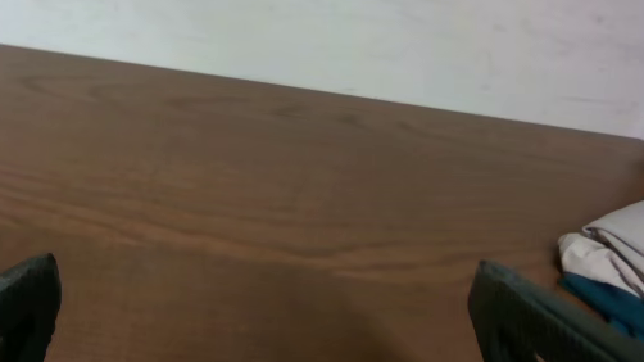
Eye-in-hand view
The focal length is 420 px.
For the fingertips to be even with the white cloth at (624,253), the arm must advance 182 mm.
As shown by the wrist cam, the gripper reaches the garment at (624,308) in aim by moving down.
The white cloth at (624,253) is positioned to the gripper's right.
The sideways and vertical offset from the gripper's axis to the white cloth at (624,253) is 274 mm to the right and 141 mm down.
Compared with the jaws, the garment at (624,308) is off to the right.
